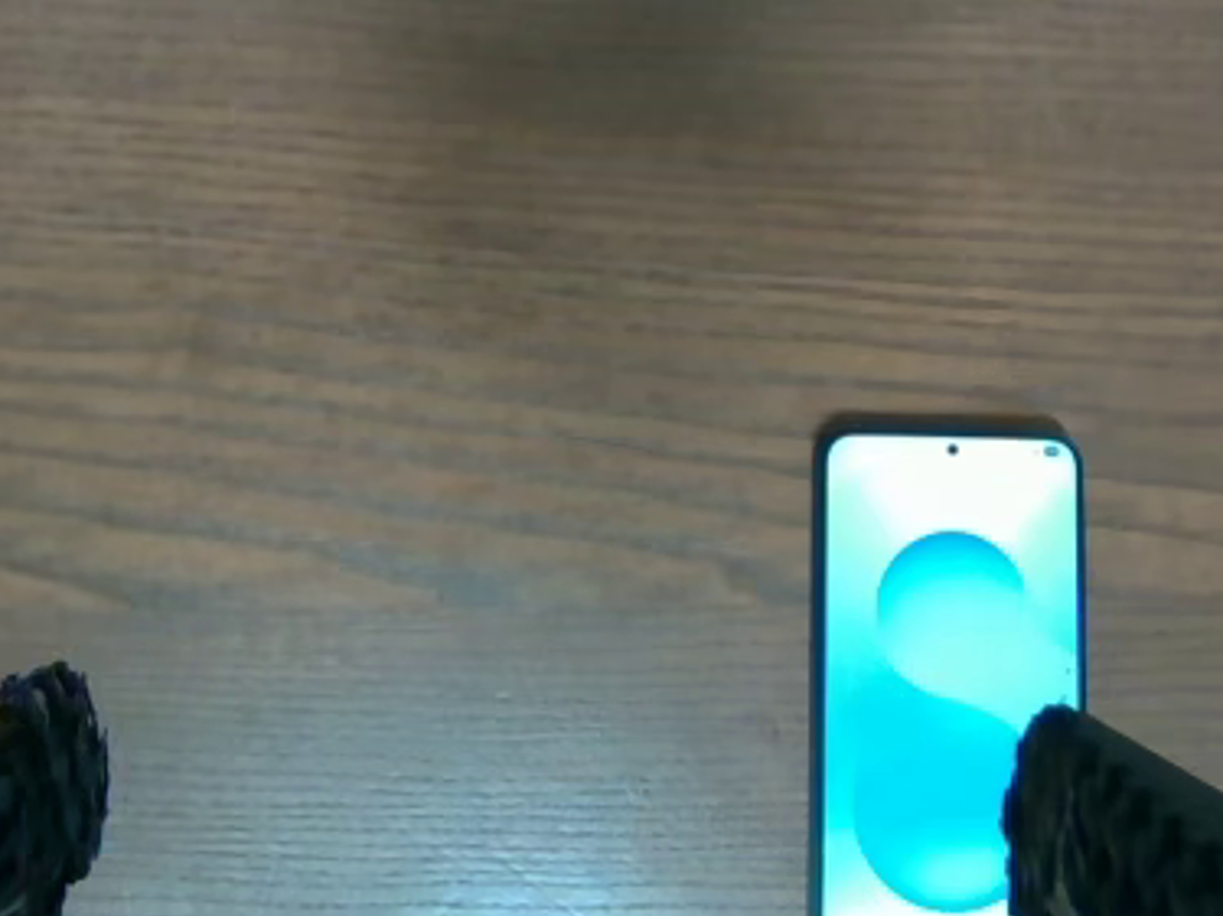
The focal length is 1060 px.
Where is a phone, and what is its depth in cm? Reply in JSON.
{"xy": [950, 493], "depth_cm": 29.1}
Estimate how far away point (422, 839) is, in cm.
28.3
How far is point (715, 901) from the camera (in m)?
0.286
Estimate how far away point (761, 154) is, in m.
0.306
